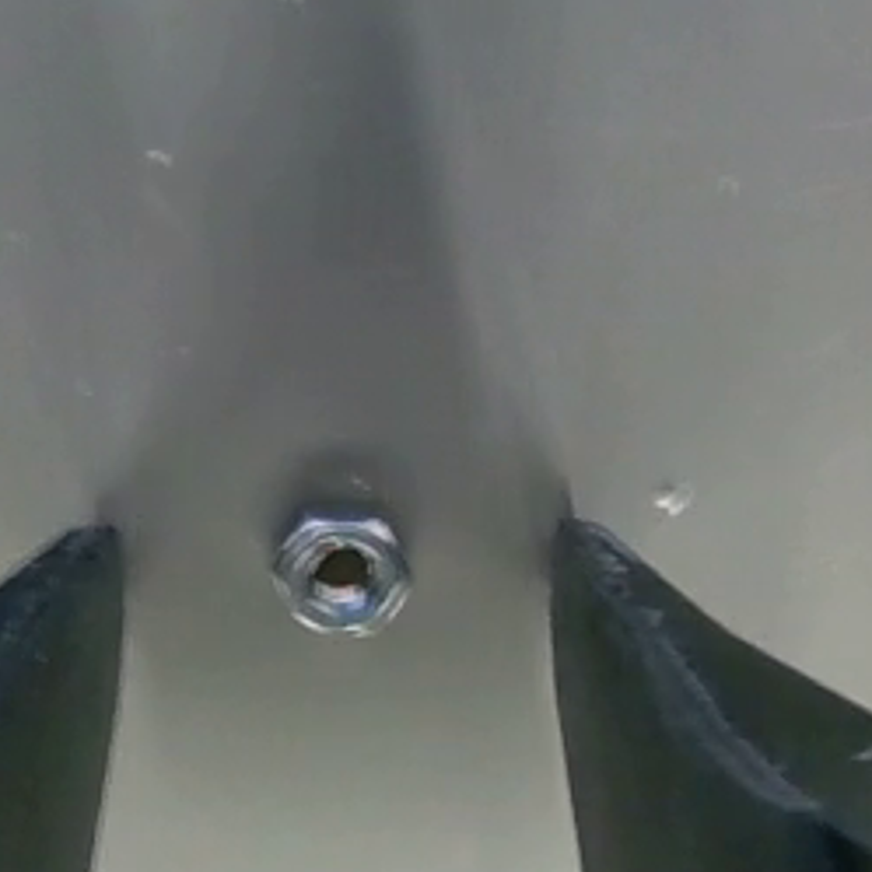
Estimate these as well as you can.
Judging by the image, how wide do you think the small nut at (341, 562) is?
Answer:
1.5 centimeters
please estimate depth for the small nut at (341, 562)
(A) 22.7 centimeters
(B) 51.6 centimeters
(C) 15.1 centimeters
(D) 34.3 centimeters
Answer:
C
